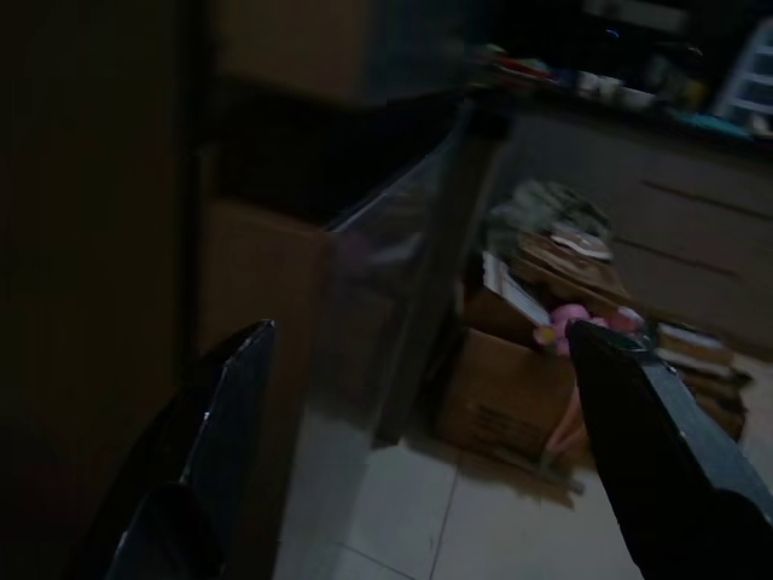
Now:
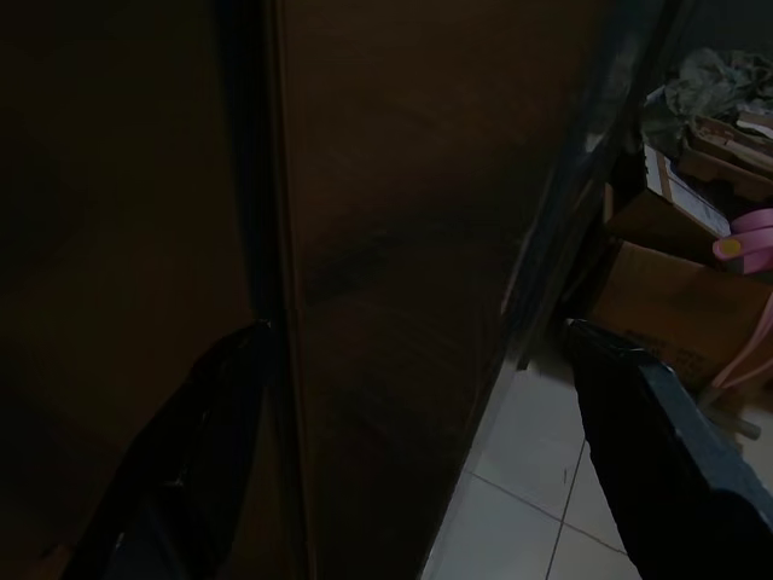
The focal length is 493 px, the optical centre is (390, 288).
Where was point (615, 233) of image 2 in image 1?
[466, 323]
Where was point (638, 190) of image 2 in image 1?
[479, 287]
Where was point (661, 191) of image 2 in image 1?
[495, 289]
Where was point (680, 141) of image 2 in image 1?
[510, 250]
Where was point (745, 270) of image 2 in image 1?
[558, 352]
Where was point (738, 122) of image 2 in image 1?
[552, 236]
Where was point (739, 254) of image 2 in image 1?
[553, 339]
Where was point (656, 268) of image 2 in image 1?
[496, 352]
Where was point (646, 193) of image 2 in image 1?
[484, 290]
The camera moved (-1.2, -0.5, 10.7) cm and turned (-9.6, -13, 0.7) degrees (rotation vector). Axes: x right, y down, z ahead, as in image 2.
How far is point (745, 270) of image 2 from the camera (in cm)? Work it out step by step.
Same point in image 1: (558, 352)
Lens distortion: small
With the camera's turn undone = (558, 352) rotated by (9.6, 13, -0.7) degrees = (694, 268)
Parallax in x = 694 - 745 = -51 px
Pixels from centre = 694 - 390 = 304 px
Depth = (focal length * move right - pixels from centre * move ahead) / parallax = (493 * (-1.2) - 304 * 10.7) / (-51) = (-591.6 - 3252.8) / (-51) = -3844.4 / (-51) = 75.4 cm
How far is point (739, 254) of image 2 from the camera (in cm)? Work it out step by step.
Same point in image 1: (553, 339)
Lens distortion: small
With the camera's turn undone = (553, 339) rotated by (9.6, 13, -0.7) degrees = (689, 254)
Parallax in x = 689 - 739 = -50 px
Pixels from centre = 689 - 390 = 299 px
Depth = (focal length * move right - pixels from centre * move ahead) / parallax = (493 * (-1.2) - 299 * 10.7) / (-50) = (-591.6 - 3199.3) / (-50) = -3790.9 / (-50) = 75.8 cm
